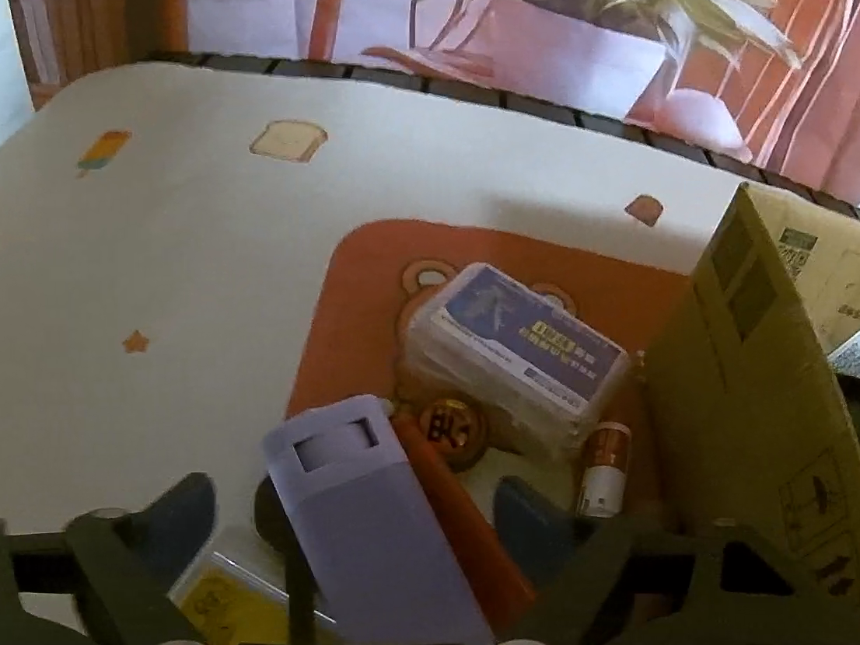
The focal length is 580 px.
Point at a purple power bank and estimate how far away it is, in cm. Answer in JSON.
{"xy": [373, 520], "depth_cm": 16.4}
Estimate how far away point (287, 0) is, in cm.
41.7
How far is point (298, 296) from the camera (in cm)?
26.1
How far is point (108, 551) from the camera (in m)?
0.082
